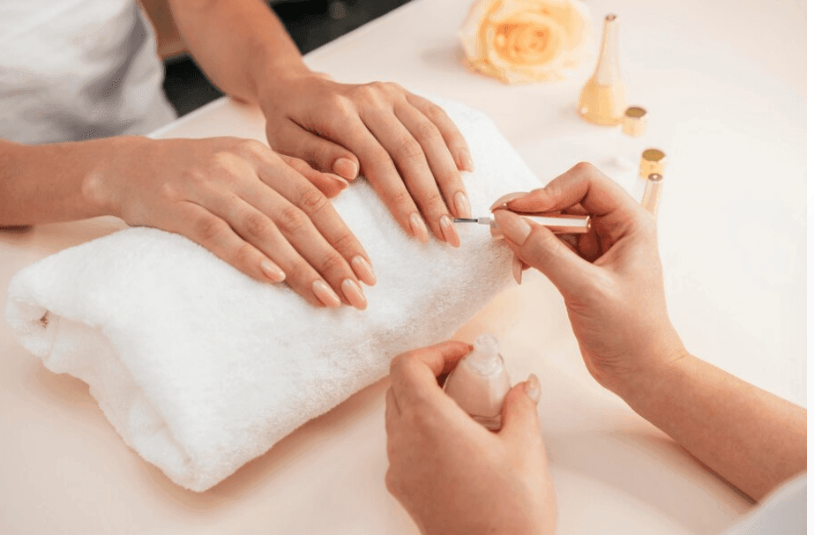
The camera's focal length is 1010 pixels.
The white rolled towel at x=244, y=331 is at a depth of 553 mm.
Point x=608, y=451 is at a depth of 577 mm.
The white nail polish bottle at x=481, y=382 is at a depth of 538 mm.
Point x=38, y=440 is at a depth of 584 mm.
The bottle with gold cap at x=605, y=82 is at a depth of 776 mm.
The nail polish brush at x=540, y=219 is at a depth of 604 mm.
